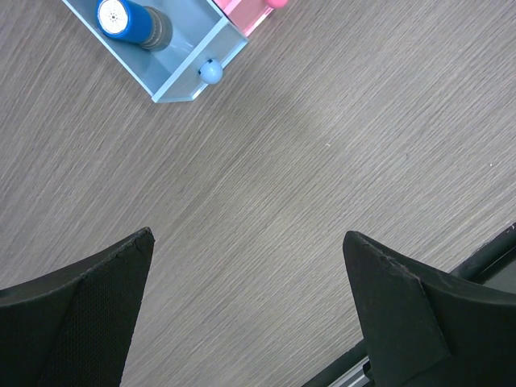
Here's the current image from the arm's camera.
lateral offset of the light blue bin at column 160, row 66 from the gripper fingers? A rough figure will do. Left: 8 cm.
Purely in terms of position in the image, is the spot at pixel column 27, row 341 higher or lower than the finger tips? Lower.
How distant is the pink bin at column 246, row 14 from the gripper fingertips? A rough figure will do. 17 cm.
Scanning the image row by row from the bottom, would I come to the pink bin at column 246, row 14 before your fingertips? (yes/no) No.
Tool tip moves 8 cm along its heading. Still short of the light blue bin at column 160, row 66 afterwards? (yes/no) Yes.
